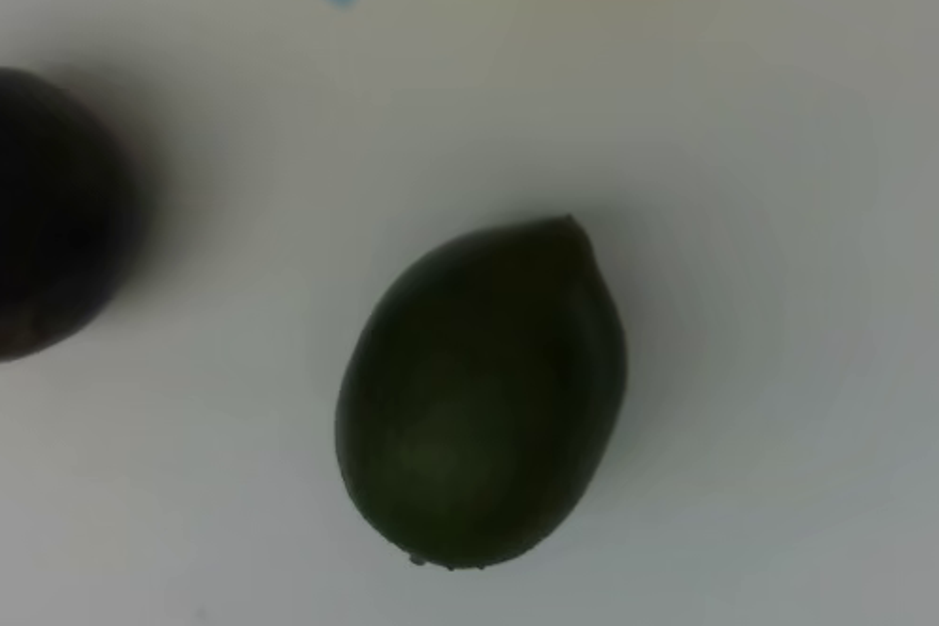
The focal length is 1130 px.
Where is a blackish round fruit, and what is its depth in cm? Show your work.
Location: (44, 193)
Opposite edges: (46, 82), (46, 345)
Apparent size = 345 - 82 = 263 px
Physical size ~ 5.6 cm
Distance = focal length * physical size / apparent size = 1130 * 5.6 / 263 = 24.1 cm
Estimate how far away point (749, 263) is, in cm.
27.3
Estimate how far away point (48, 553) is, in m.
0.30
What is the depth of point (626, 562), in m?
0.29
